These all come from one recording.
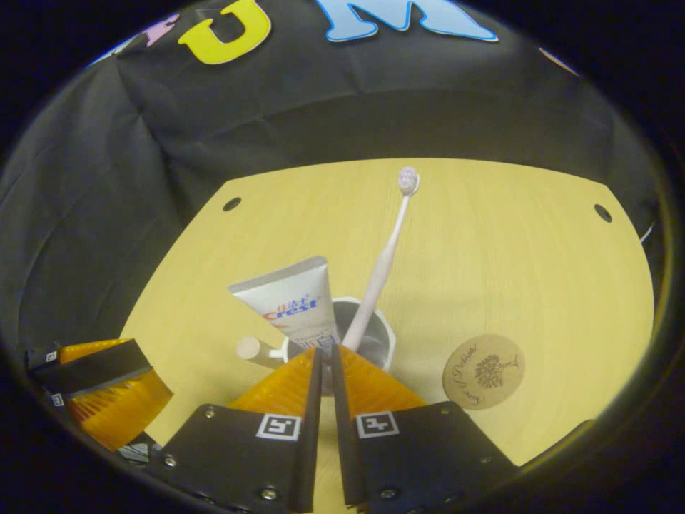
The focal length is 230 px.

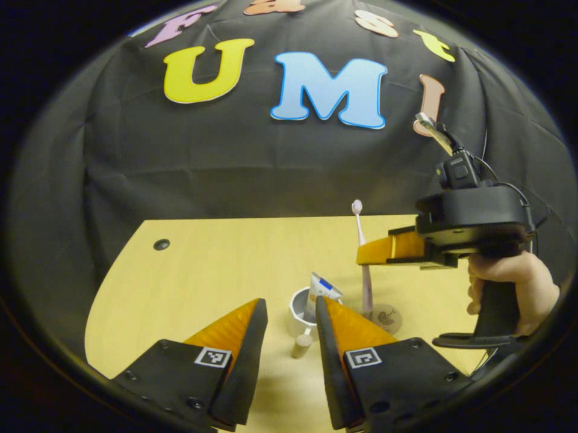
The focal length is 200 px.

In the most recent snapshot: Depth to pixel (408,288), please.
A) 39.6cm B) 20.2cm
A
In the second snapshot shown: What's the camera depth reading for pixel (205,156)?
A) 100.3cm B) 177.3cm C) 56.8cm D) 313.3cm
C
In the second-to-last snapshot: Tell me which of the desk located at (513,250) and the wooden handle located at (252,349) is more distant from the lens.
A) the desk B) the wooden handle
A
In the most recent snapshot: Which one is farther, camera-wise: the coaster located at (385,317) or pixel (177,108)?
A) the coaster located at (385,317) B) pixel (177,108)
B
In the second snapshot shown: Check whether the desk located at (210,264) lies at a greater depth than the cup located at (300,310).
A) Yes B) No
A
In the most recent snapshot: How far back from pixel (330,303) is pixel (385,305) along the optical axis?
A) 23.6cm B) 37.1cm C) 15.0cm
A
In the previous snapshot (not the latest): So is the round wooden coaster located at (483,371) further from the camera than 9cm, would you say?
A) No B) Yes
B
